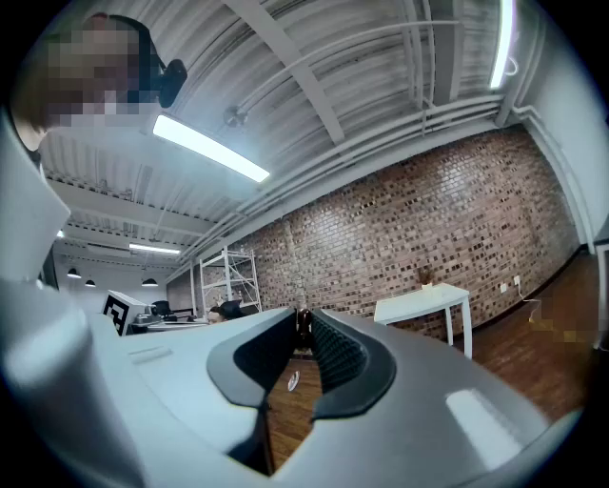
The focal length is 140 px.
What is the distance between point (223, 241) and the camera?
3.311m

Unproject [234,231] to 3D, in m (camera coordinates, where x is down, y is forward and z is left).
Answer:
(-0.238, 3.105, 1.643)

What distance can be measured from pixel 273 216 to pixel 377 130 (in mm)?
2032

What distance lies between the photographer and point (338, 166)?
5.803ft

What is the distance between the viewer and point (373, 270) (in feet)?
5.274

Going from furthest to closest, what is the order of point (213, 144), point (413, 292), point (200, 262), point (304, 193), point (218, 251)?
point (218, 251)
point (200, 262)
point (304, 193)
point (413, 292)
point (213, 144)

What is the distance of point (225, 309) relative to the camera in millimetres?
1235

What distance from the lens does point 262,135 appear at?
1.512 meters

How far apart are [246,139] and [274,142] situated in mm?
359

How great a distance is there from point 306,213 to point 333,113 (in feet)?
4.482

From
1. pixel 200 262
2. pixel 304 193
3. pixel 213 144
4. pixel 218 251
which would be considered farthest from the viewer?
pixel 218 251

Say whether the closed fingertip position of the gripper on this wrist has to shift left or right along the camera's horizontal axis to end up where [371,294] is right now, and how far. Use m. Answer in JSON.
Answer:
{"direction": "right", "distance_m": 0.792}

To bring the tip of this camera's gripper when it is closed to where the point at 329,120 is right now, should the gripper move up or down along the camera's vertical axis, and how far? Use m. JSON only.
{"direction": "up", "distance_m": 1.336}

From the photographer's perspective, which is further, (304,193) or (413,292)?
(304,193)

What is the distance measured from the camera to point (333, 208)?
1984mm

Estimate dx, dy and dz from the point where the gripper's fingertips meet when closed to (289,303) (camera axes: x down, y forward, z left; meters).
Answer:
(0.903, 1.994, 0.241)

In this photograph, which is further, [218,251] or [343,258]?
[218,251]

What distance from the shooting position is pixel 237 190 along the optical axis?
224.1 centimetres

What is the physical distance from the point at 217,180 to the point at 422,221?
294.3 cm

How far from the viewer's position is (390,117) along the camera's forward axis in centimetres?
140.6

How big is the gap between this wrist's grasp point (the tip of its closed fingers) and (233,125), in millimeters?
1490

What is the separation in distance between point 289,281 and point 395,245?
1.556 meters

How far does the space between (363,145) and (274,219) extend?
1.791 meters

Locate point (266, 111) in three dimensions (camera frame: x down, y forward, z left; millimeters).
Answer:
(-1425, 1221, 426)

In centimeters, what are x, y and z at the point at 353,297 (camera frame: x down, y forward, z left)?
(70.1, 167.0, -59.2)

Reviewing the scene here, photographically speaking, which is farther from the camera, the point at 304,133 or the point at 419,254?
the point at 304,133

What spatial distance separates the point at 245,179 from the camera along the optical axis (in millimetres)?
2237
